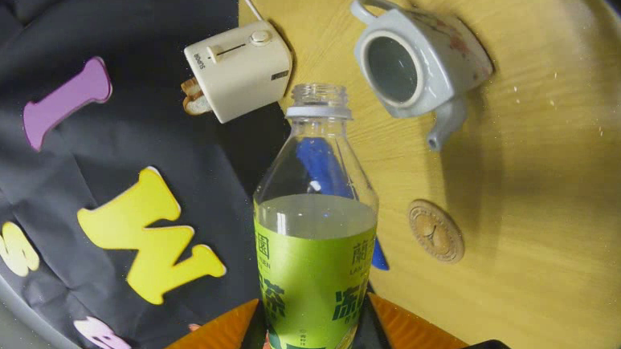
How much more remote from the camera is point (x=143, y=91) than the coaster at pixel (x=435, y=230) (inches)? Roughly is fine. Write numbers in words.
six inches
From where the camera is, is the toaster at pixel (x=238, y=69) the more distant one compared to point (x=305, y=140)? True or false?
true
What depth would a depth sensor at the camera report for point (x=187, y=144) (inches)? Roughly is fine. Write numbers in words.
twenty inches
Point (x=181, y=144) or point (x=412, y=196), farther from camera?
point (x=181, y=144)
